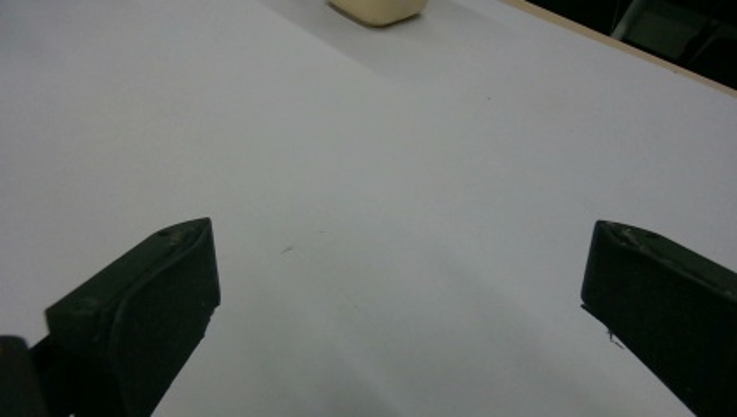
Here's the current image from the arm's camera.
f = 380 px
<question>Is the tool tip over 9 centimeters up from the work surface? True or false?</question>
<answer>False.</answer>
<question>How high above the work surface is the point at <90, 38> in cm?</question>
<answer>0.0</answer>
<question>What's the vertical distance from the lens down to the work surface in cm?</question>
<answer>15.3</answer>
